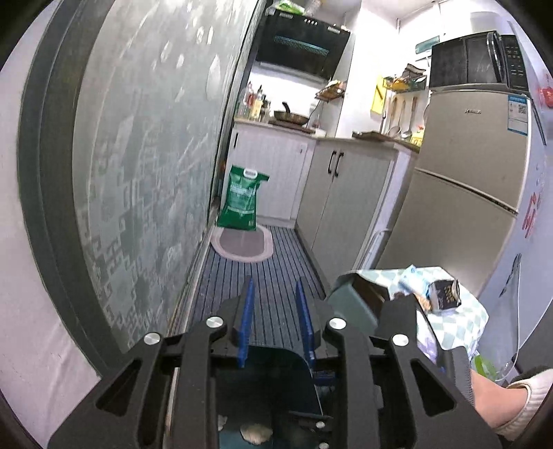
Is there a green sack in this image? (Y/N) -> Y
